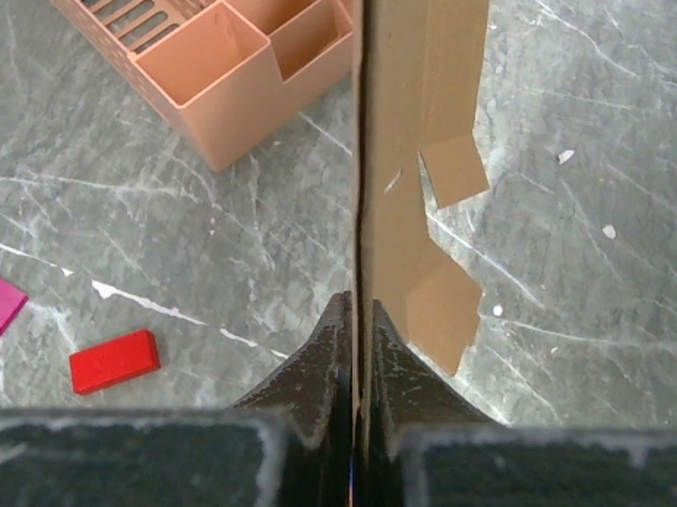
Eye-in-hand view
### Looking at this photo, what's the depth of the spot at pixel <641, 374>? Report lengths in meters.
I'd say 0.378 m.

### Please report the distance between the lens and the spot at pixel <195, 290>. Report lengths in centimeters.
It's about 43.9 cm away.

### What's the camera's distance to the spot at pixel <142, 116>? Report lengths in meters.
Maybe 0.509 m.

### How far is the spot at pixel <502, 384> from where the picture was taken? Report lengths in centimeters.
Close to 38.6 cm.

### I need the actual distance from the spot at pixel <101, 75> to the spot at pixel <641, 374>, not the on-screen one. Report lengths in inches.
About 20.3 in.

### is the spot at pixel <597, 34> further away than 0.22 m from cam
yes

